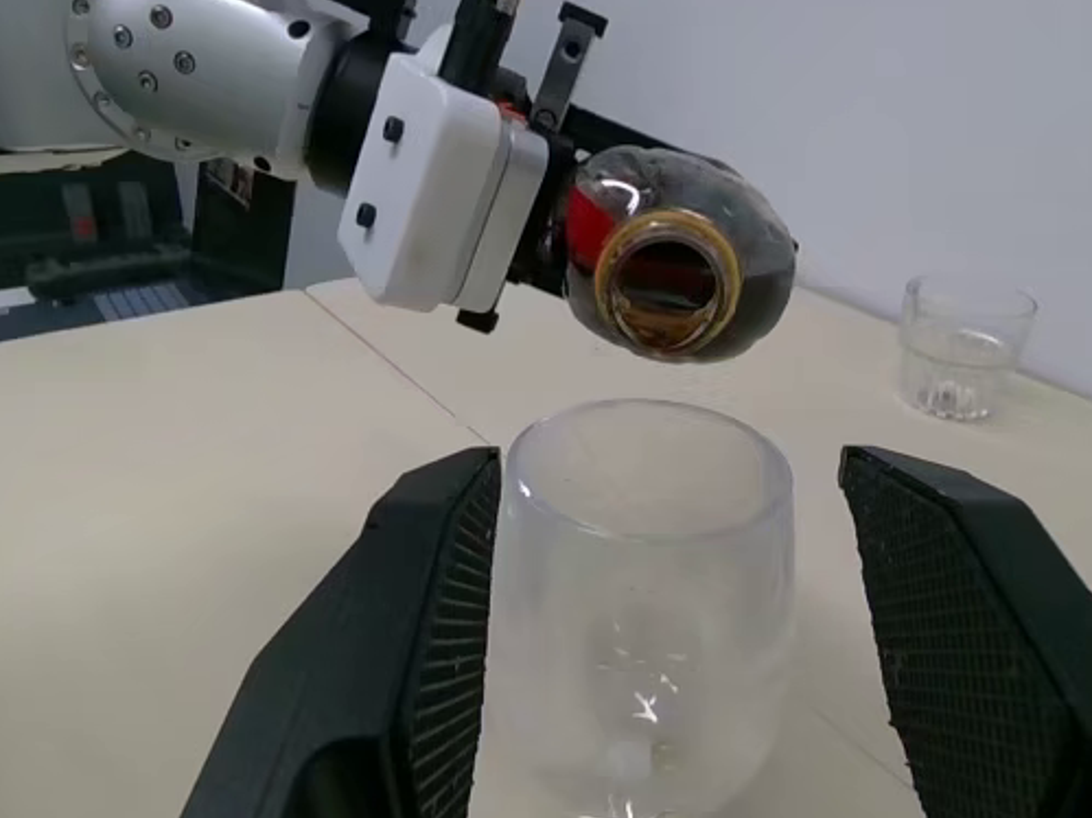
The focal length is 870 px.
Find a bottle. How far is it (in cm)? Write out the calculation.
Position in the image: (679, 254)
Edge pixels: (566, 248), (794, 263)
Size in pixels = sqrt((794 - 566)^2 + (263 - 248)^2) = 228 px
Physical size ≈ 5.2 cm
Depth = focal length * physical size / size in pixels = 870 * 5.2 / 228 = 19.8 cm
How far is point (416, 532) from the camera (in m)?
0.08
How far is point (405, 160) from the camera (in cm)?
18.8
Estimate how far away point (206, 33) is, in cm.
22.8
